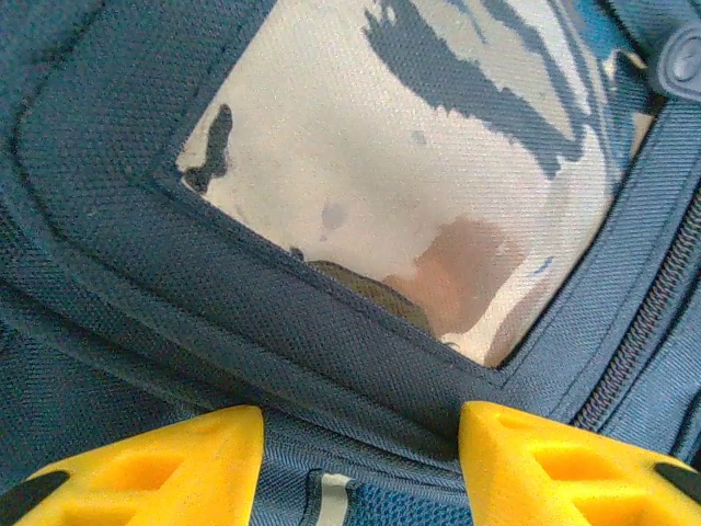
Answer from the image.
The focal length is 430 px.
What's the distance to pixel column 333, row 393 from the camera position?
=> 0.092 meters
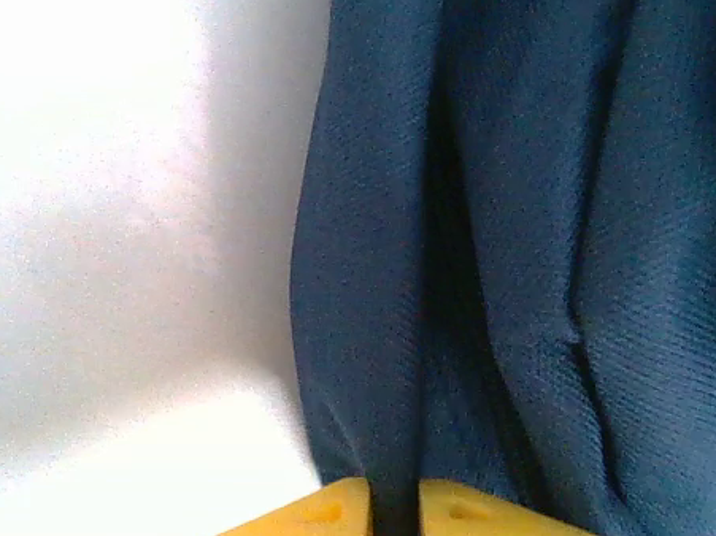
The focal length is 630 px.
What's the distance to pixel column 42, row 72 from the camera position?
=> 0.091 meters
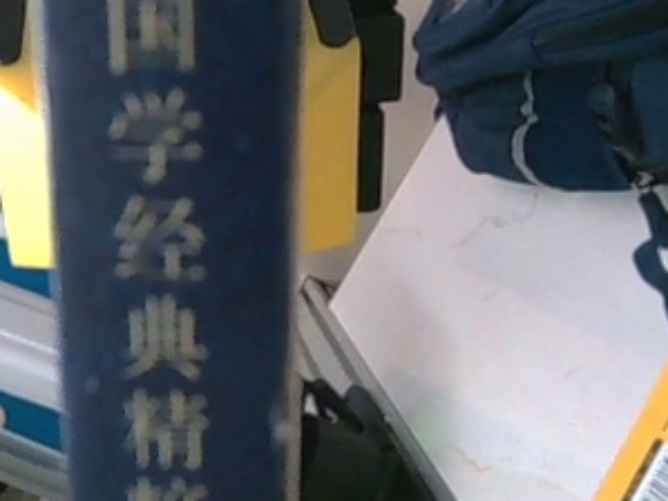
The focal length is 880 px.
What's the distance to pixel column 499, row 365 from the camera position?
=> 0.532 meters
